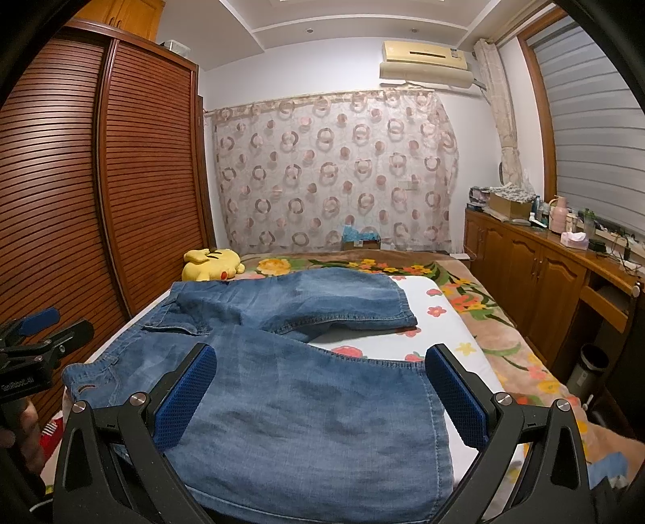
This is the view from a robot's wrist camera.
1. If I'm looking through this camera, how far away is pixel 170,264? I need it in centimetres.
117.6 cm
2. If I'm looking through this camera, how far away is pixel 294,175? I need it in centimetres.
220.3 cm
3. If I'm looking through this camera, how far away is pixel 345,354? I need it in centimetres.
34.0 cm
